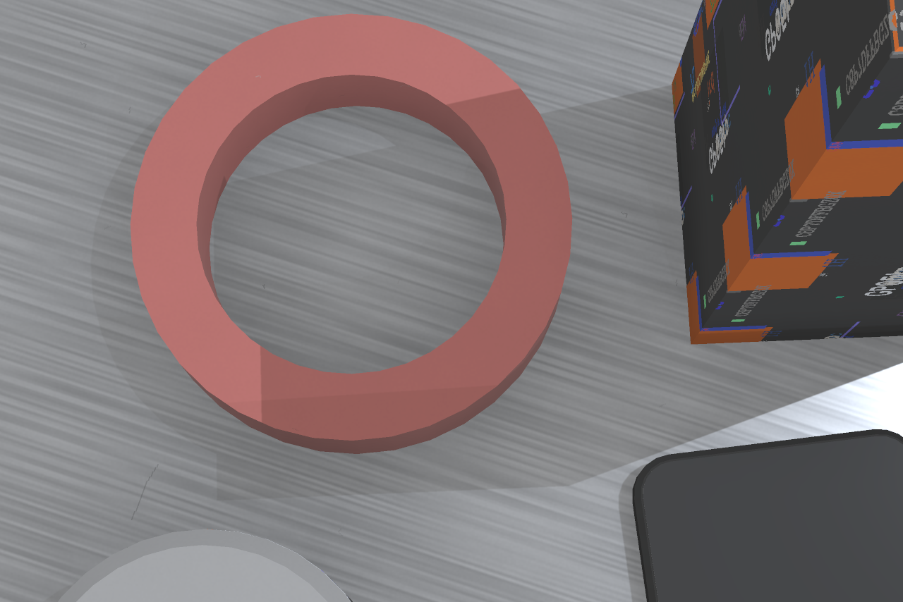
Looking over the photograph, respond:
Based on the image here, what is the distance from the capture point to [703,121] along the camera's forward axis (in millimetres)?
413

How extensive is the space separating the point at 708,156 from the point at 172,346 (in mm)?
136

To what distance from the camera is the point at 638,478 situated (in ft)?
1.425

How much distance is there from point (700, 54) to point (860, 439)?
0.104 meters

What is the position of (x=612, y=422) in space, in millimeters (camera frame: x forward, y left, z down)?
(444, -41, 31)

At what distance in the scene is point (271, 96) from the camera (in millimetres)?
438

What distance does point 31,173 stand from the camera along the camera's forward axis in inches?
18.04

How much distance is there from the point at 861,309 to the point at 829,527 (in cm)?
5.6

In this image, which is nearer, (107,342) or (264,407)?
(264,407)

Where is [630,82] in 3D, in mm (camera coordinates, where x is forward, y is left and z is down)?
(464, -47, -58)

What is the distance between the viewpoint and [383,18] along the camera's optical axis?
0.442m

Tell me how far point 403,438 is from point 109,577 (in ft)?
0.254

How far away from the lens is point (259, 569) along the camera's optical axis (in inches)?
15.80

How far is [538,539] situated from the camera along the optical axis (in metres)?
0.438

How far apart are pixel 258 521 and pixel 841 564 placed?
14.4 centimetres

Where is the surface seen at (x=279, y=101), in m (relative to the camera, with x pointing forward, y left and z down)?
(0.443, 0.043, -0.050)

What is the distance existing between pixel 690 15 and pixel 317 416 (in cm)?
14.9

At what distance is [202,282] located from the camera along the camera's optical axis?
42.7cm

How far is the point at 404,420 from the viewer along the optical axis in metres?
0.420
